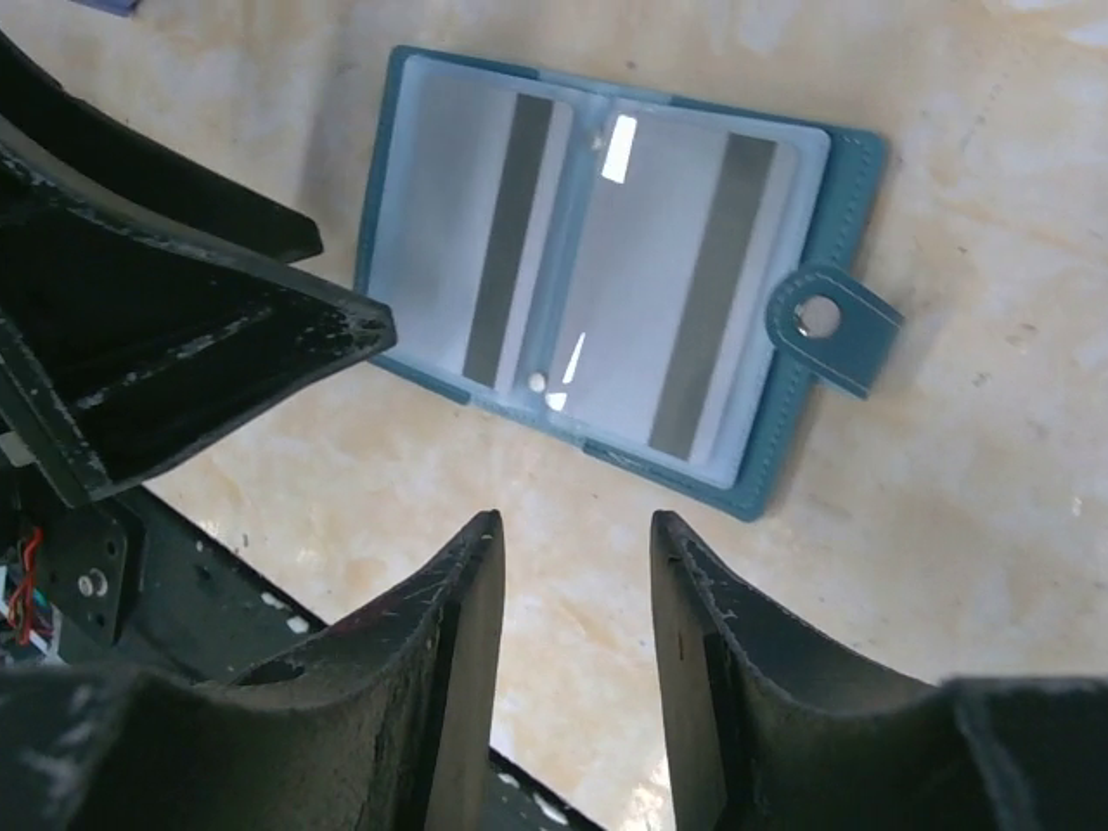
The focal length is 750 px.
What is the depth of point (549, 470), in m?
0.240
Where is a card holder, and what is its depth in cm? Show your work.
Position in the image: (599, 251)
Edges: (594, 454), (663, 95)
Size in pixels = sqrt((663 - 594)**2 + (454 - 95)**2) = 366 px
Physical size ~ 10.4 cm
Distance = focal length * physical size / size in pixels = 750 * 10.4 / 366 = 21.3 cm
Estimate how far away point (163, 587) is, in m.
0.340
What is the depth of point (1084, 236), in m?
0.166
